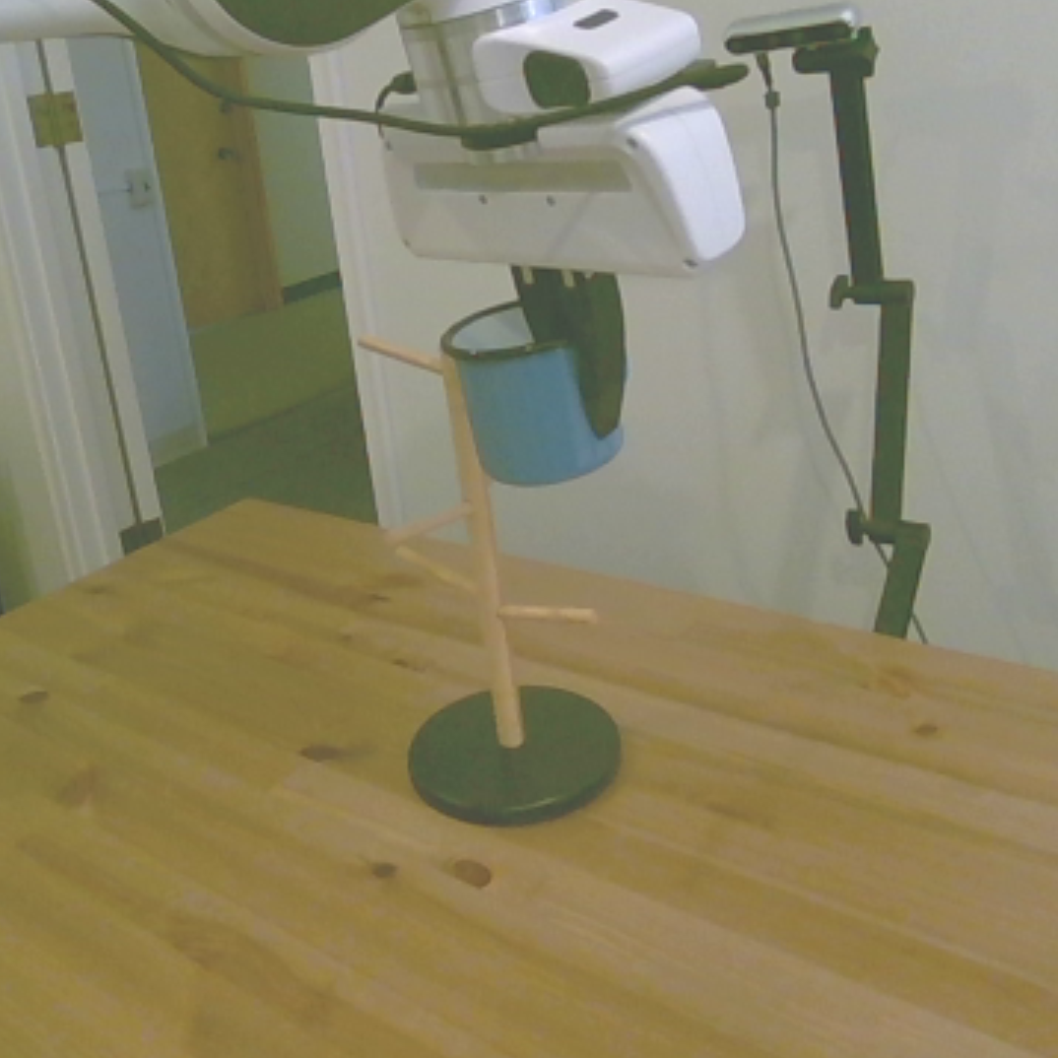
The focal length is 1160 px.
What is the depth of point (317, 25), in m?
0.44
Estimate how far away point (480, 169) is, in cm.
55.4
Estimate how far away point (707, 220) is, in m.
0.47
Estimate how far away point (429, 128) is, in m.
0.56
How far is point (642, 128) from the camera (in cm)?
45.8
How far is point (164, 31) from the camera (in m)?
0.52
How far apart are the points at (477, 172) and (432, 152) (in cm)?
2.8
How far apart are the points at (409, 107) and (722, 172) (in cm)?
18.0
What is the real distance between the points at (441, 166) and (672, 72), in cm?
14.0
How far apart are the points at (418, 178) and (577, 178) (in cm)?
11.0
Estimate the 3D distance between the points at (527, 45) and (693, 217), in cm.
9.6
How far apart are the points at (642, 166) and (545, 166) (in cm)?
6.0
